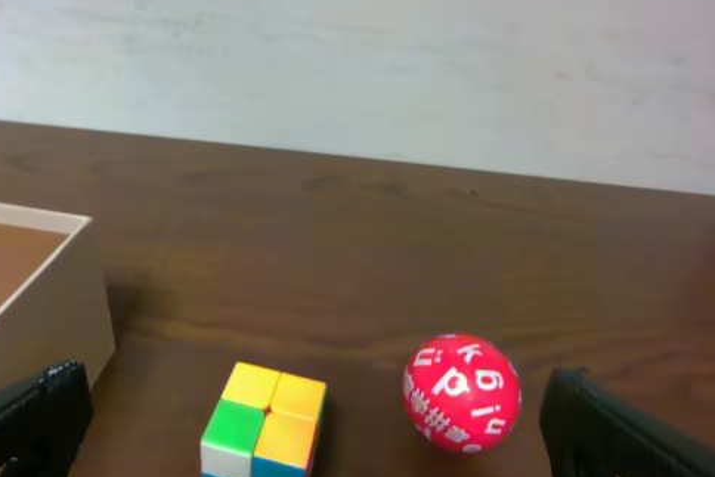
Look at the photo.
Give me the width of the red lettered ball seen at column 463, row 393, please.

5.9 centimeters

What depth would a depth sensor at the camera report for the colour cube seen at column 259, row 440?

21.3 centimeters

